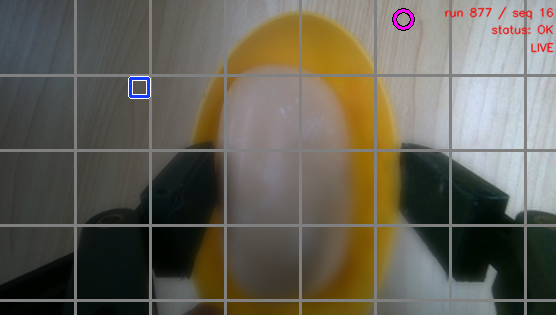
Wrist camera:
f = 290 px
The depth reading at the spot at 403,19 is 0.158 metres.
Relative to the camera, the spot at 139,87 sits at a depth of 0.163 metres.
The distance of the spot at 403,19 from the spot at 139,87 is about 0.154 metres.
